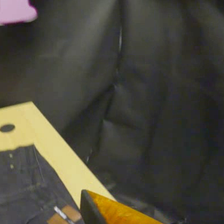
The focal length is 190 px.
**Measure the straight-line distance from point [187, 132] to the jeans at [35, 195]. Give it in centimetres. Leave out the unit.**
67.4

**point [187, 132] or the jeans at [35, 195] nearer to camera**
jeans at [35, 195]

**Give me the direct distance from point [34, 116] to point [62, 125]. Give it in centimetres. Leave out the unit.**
23.5

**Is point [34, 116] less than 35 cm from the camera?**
no

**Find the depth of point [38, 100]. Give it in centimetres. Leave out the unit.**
69.8

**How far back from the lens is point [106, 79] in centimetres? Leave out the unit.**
82.0

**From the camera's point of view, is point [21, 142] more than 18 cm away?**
yes

